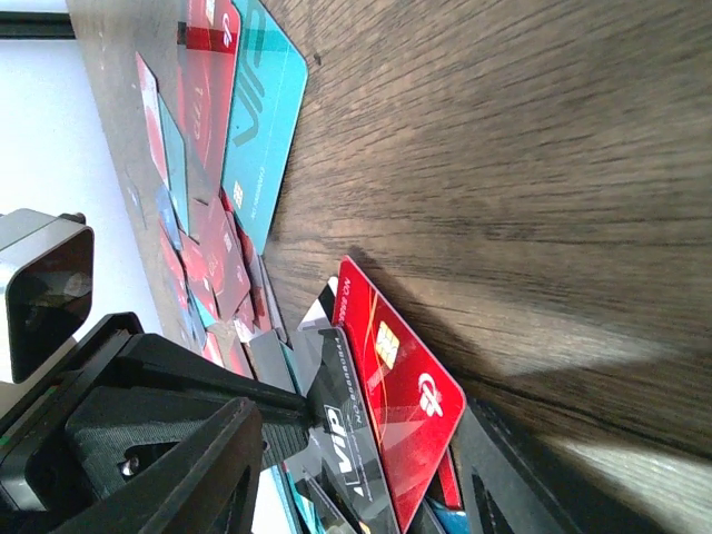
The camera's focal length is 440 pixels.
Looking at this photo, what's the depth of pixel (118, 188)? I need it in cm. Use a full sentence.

The camera sees pixel (118, 188) at a depth of 73.7 centimetres.

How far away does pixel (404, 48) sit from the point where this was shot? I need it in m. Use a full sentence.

From the viewpoint of this photo, pixel (404, 48) is 0.085 metres away.

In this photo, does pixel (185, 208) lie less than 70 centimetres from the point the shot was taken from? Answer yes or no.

yes

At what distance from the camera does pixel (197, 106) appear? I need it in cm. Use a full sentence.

Pixel (197, 106) lies at roughly 19.9 centimetres from the camera.

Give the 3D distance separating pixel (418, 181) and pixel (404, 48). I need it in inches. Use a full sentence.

Pixel (404, 48) lies at a distance from pixel (418, 181) of about 1.0 inches.

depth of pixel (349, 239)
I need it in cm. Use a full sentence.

From the lens, pixel (349, 239) is about 12.3 centimetres away.

